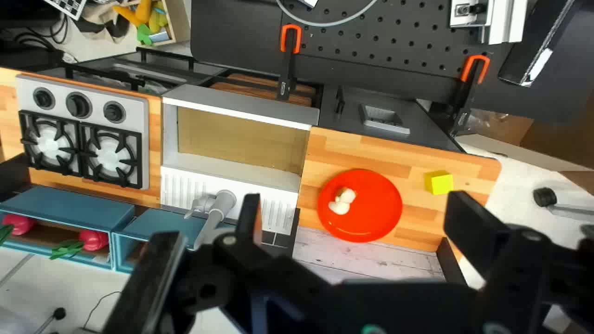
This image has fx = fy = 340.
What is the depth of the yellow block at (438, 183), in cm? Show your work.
Actual size ≈ 5.0 cm
Endpoints: (437, 170), (440, 193)
Size in the image = √((440 − 437)² + (193 − 170)²) = 23 px
Distance from the camera = focal length × actual size / size in the image = 340 × 5.0 / 23 = 73.9 cm
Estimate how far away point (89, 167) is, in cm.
81.1
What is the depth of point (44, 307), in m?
1.658
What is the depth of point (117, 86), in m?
0.809
